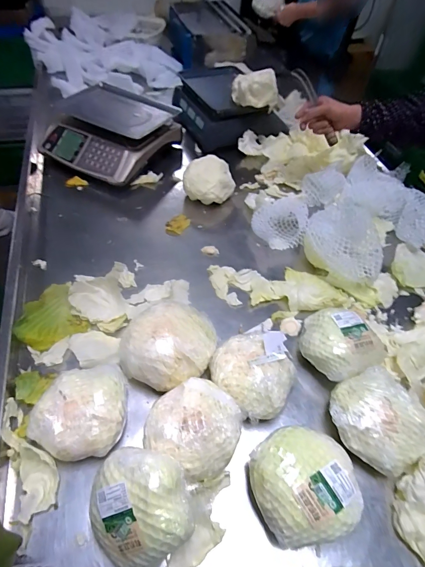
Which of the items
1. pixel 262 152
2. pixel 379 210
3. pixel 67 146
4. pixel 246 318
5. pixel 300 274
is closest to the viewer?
pixel 246 318

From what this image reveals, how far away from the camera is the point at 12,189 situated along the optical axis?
2398 millimetres

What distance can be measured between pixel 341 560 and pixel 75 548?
0.397 metres

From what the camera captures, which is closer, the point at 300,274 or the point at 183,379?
the point at 183,379

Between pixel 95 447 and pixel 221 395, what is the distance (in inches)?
8.51

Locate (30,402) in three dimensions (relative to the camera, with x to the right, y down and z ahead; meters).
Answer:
(-0.331, 0.218, 0.583)

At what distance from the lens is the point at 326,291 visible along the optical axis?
770 mm

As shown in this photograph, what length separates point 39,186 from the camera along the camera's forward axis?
1.044 m

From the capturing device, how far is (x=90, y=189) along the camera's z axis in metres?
1.039

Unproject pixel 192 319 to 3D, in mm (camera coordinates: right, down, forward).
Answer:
(-38, 70, 622)

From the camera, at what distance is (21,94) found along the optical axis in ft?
6.418

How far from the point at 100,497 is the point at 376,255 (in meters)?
0.737

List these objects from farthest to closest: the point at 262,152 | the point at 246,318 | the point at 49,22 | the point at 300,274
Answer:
the point at 49,22 → the point at 262,152 → the point at 300,274 → the point at 246,318

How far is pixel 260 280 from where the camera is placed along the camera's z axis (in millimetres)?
821

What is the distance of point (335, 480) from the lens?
1.524 feet

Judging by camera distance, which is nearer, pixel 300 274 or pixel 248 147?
pixel 300 274

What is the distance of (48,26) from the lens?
165.5 centimetres

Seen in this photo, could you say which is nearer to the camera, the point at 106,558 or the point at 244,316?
the point at 106,558

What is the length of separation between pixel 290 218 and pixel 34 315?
0.673m

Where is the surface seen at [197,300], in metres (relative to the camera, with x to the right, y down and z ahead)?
(-0.036, 0.044, 0.781)

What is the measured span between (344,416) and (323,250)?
0.409 metres

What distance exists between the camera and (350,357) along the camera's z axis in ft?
2.016

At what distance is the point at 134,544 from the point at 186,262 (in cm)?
60.6
